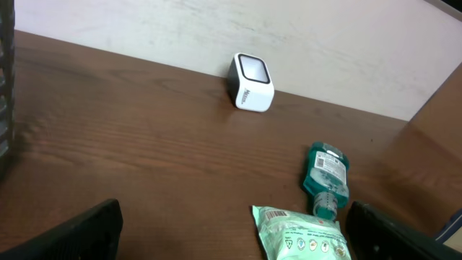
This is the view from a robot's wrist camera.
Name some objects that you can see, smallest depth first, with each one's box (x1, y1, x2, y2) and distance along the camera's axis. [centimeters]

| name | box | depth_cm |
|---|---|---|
| black mesh container | [0, 0, 15, 176] | 17.3 |
| green plastic packet | [253, 206, 351, 260] | 25.5 |
| teal mouthwash bottle | [303, 142, 349, 220] | 36.1 |
| white cube device | [227, 53, 274, 112] | 49.0 |

